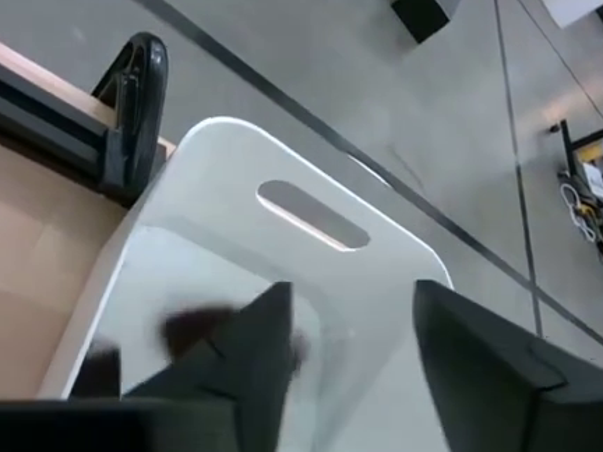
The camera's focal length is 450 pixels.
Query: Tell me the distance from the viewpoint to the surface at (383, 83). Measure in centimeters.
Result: It's roughly 221.4 cm from the lens.
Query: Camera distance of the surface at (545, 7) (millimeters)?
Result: The surface at (545, 7) sits about 4771 mm away.
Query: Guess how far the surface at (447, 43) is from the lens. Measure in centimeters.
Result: The surface at (447, 43) sits about 292.6 cm away.
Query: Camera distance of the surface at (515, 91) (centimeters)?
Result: The depth is 352.3 cm.
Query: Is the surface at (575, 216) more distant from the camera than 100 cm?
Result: yep
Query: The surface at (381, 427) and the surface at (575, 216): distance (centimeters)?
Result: Somewhere around 389.0 cm.
